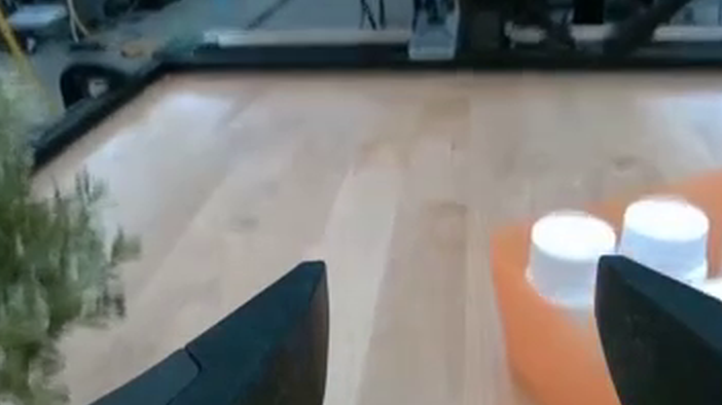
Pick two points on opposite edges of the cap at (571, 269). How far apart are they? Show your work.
Physical size ≈ 4.0 cm
Opposite edges: (571, 212), (571, 305)
Size in pixels = 305 − 212 = 93 px
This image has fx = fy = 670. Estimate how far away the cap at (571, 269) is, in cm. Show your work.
Depth = focal length × physical size ÷ size in pixels = 670 × 4.0 ÷ 93 = 28.8 cm
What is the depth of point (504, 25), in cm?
72.6
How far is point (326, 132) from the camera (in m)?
0.59
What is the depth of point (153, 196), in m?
0.49
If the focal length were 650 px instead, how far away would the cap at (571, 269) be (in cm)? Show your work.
Depth = focal length × physical size ÷ size in pixels = 650 × 4.0 ÷ 93 = 28.0 cm
